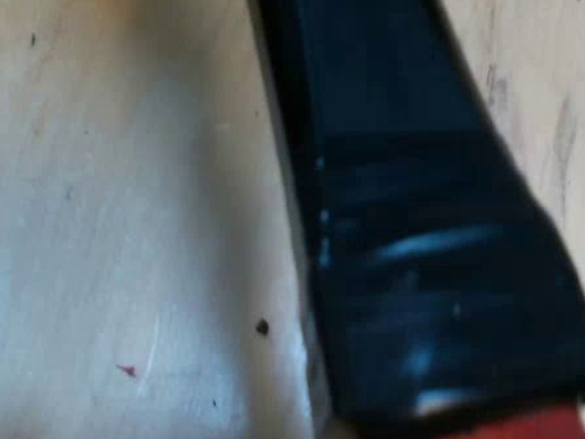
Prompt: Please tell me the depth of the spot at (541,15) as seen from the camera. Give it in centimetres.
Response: 24.2 centimetres

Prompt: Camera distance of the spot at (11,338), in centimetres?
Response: 20.6 centimetres

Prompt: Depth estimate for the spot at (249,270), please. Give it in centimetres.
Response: 21.5 centimetres

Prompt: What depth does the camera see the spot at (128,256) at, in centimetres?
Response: 21.4 centimetres

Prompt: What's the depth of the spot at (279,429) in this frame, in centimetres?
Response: 20.4 centimetres

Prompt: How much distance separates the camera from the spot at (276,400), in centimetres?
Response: 20.6 centimetres

